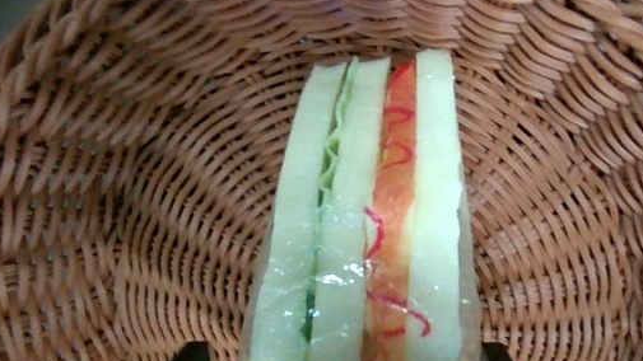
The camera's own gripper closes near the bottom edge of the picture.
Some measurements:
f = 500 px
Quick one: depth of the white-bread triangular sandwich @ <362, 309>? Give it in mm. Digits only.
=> 112
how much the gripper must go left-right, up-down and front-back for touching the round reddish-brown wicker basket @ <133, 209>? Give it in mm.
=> left 94, then up 42, then forward 48
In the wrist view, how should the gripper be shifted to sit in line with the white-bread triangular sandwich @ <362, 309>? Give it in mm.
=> right 5, then up 36
